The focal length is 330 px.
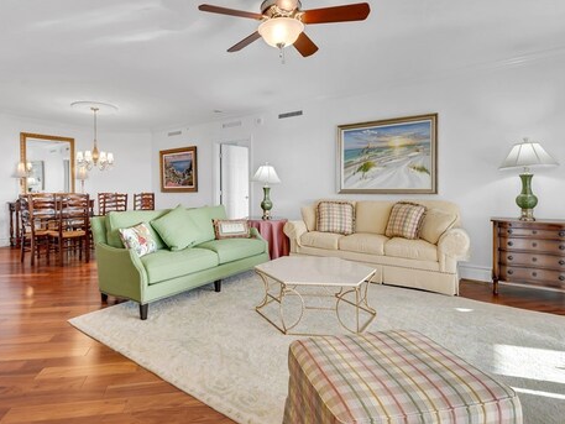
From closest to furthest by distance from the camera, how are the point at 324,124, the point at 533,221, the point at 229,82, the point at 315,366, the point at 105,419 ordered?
the point at 315,366 → the point at 105,419 → the point at 533,221 → the point at 229,82 → the point at 324,124

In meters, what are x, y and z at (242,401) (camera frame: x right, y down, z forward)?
(-0.22, 1.00, 1.80)

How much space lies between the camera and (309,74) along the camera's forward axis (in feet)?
13.9

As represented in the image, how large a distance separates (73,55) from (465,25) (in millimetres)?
3808

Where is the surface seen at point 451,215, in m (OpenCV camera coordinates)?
(1.88, 0.03, 3.96)

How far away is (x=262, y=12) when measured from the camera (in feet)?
7.67

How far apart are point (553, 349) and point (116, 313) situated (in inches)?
132

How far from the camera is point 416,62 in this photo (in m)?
3.94

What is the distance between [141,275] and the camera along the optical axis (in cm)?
272

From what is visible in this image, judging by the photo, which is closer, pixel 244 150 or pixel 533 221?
pixel 533 221

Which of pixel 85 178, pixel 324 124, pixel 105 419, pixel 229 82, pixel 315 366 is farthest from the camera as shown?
pixel 85 178

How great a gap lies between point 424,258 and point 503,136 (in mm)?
1754

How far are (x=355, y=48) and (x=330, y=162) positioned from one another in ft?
6.82

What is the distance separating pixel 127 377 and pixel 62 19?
2795 millimetres

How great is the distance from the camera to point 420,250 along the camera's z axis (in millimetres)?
3801

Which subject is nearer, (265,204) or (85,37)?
(85,37)

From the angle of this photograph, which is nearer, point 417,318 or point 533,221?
point 417,318

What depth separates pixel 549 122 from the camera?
12.7 ft

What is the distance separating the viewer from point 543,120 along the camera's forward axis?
12.8 ft

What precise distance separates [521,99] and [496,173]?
86cm

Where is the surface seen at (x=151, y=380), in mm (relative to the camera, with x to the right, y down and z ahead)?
(-792, 999, 1961)

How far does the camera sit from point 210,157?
682 cm

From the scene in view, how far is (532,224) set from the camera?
3604 mm
